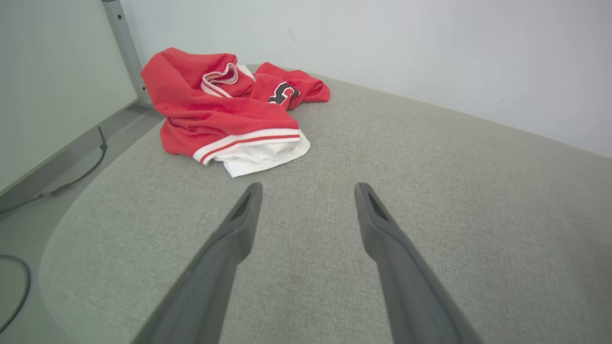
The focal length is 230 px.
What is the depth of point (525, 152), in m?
0.369
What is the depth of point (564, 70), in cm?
50.3
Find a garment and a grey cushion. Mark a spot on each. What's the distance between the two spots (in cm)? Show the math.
Garment: pixel (224, 104), depth ≈ 27.3 cm
Grey cushion: pixel (496, 195), depth ≈ 28.6 cm
Difference in the image plane ≈ 35.0 cm
Depth difference = 28.6 − 27.3 = 1.3 cm
Straight-line distance = √(difference in the image plane² + depth difference²) = √(35.0² + 1.3²) = 35.0 cm
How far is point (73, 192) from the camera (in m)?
0.638
